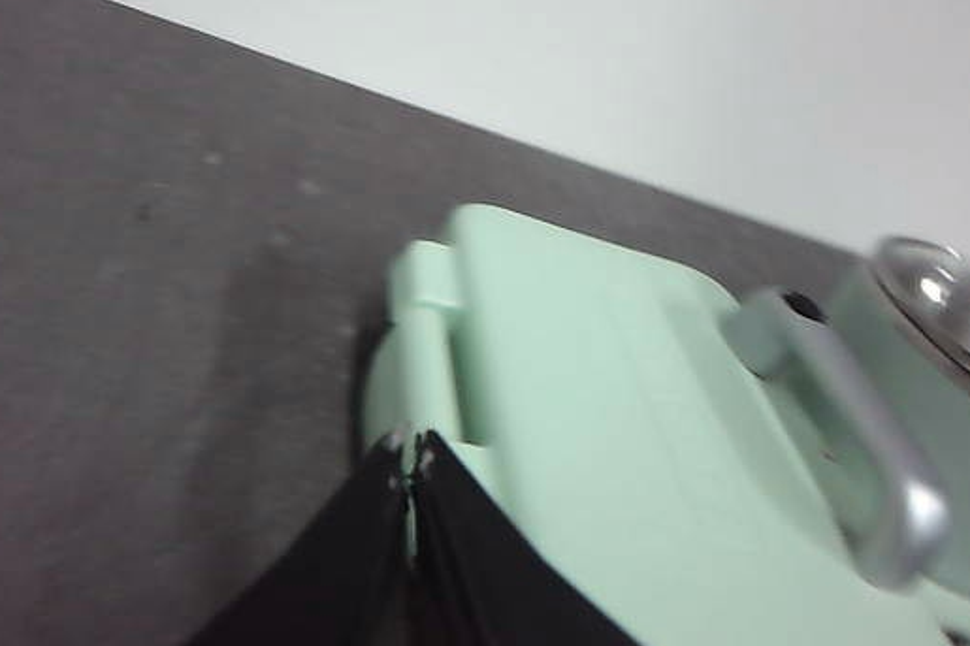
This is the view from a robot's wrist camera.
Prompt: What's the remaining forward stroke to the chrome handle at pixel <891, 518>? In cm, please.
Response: Approximately 14.1 cm.

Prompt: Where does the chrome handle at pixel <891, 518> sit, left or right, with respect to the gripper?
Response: Right.

